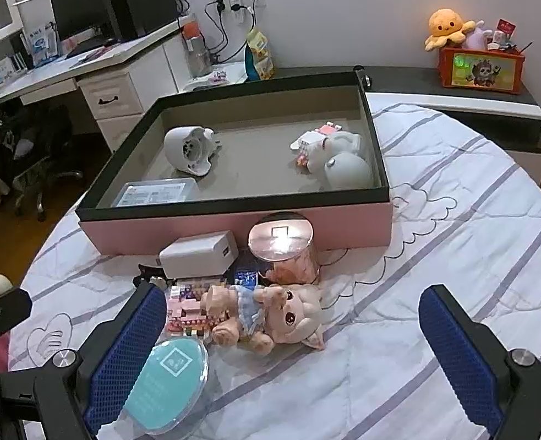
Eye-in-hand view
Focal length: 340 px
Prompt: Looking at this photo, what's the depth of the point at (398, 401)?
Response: 7 inches

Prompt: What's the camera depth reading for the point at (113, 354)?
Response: 3 inches

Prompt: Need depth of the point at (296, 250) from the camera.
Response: 9 inches

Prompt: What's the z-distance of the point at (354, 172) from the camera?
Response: 10 inches

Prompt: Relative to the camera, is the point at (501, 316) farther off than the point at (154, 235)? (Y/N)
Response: N

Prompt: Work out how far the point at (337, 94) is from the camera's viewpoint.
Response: 16 inches

